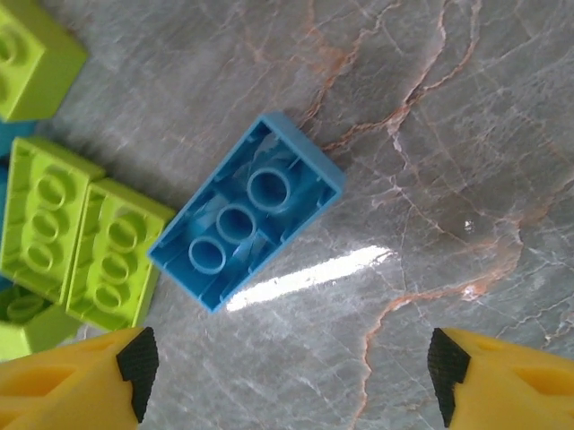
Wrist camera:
> What about the larger lime brick near x=48, y=179, within 20 cm of the jaw tips?
yes
> What about the small blue lego near x=275, y=181, within 9 cm of the jaw tips?
yes
